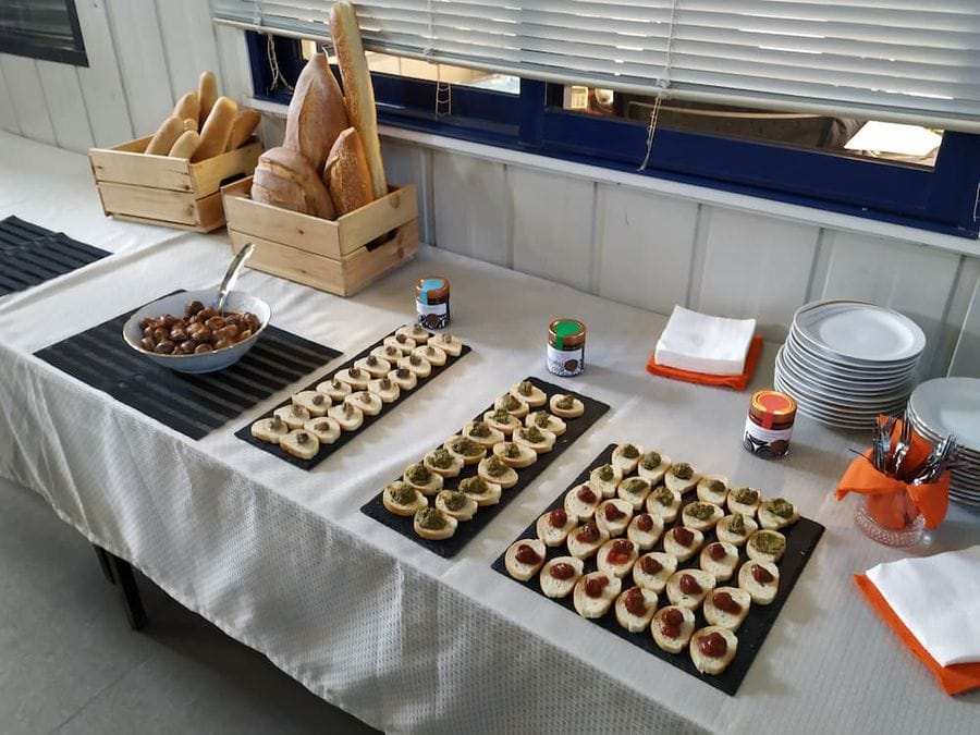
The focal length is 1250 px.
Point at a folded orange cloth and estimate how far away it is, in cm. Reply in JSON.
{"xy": [713, 379], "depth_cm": 189.7}
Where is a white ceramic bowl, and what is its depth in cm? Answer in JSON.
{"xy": [179, 311], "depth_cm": 203.9}
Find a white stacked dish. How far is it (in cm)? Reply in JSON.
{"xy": [849, 362], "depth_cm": 175.4}
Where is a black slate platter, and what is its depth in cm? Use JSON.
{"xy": [749, 627], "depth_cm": 151.3}
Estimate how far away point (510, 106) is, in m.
2.199
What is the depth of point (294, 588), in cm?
175.1
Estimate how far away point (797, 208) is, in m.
1.900
